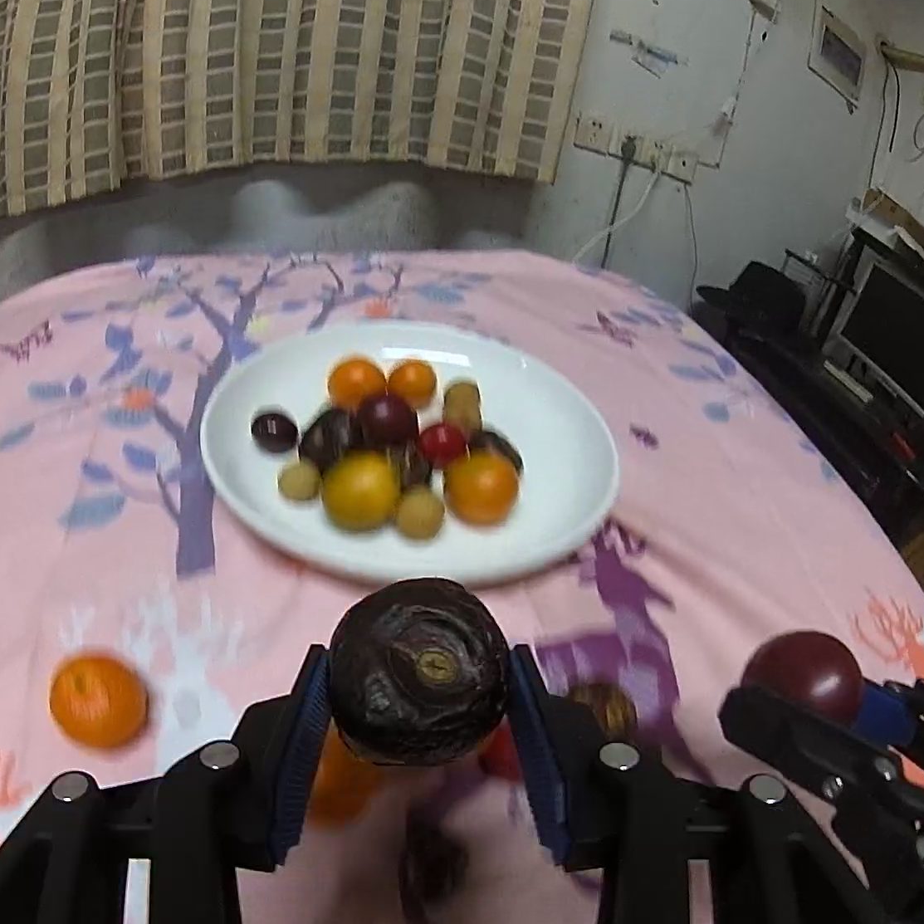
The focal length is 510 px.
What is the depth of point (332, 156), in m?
0.706
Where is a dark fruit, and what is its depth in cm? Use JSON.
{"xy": [389, 420], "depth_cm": 29.1}
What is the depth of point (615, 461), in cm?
29.5
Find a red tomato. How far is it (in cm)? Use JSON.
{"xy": [440, 442], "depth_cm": 29.2}
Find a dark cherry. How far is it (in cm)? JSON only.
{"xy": [804, 667], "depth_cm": 10.0}
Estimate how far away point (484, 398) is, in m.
0.371
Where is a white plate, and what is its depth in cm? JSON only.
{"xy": [555, 427], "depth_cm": 34.6}
